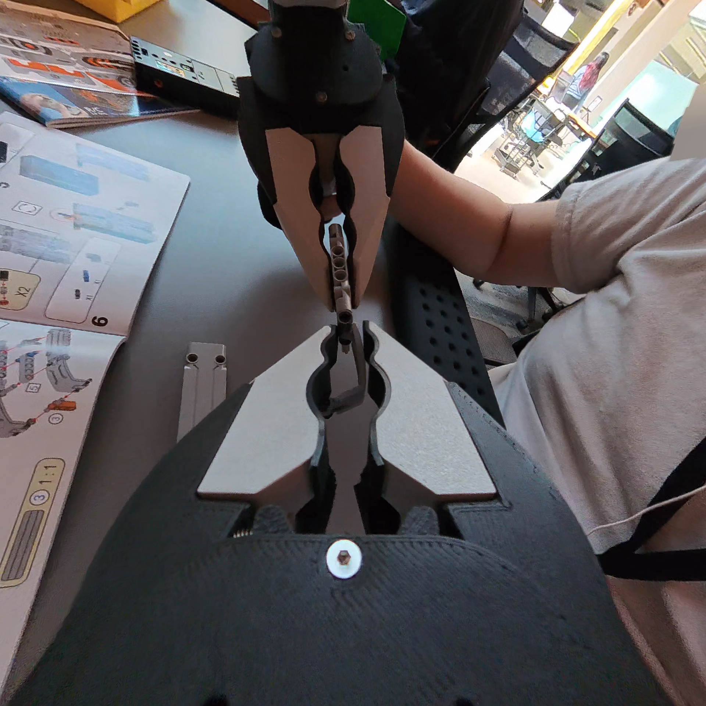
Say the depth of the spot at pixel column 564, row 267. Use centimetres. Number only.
32.1
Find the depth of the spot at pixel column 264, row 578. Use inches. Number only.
1.9
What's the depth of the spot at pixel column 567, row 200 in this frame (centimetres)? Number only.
31.0
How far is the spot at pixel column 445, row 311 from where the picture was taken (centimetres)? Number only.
31.7
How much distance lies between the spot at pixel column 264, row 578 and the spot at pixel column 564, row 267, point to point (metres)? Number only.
0.388
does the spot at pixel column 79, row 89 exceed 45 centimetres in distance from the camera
nope
